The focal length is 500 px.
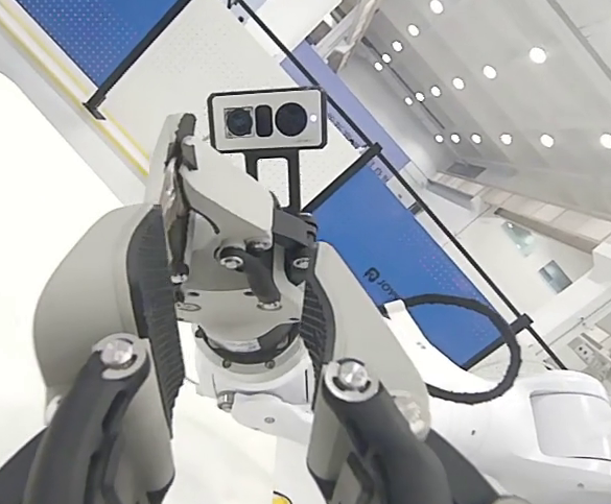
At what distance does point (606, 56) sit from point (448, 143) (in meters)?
2.104

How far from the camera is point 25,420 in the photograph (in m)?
0.304

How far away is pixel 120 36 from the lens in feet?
9.988

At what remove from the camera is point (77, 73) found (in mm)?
3155

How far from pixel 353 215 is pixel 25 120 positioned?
272.5cm

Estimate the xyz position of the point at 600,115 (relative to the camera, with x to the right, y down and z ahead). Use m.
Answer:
(3.113, -1.448, 5.579)

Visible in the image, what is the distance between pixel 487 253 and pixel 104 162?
478.2 cm

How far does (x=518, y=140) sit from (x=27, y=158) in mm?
7118

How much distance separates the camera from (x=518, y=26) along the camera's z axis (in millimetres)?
5461

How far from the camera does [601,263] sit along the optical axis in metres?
5.435

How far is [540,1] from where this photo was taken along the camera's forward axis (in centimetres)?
502.4

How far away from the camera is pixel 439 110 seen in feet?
21.749

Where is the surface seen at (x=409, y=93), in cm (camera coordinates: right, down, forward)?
(132.1, -202.0, 655.4)

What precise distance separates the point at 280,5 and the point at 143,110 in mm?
2937

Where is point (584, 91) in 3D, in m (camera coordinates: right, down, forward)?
(2.910, -1.682, 5.499)

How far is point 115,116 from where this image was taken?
3198 millimetres

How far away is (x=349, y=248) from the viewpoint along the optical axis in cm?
328.4

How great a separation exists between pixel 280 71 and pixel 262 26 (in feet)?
0.921
